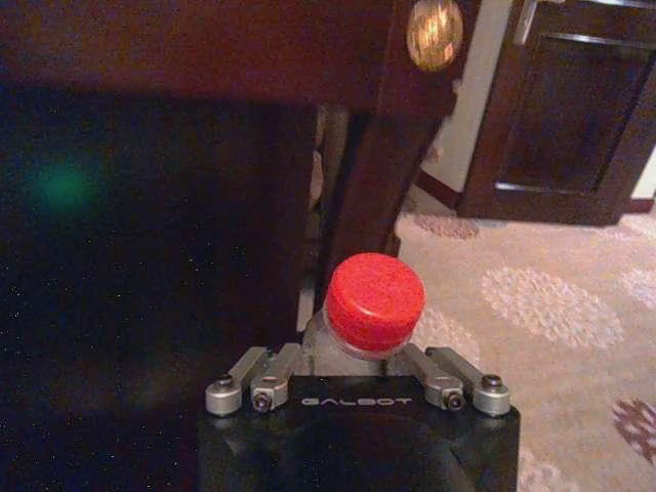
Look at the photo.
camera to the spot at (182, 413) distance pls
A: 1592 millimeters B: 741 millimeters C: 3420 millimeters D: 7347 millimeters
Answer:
B
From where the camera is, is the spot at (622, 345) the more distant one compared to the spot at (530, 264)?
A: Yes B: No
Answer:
B
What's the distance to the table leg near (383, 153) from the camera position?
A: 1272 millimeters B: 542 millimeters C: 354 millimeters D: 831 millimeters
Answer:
C
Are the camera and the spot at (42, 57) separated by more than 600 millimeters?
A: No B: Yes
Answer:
A
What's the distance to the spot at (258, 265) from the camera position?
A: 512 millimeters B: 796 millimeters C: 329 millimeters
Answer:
B
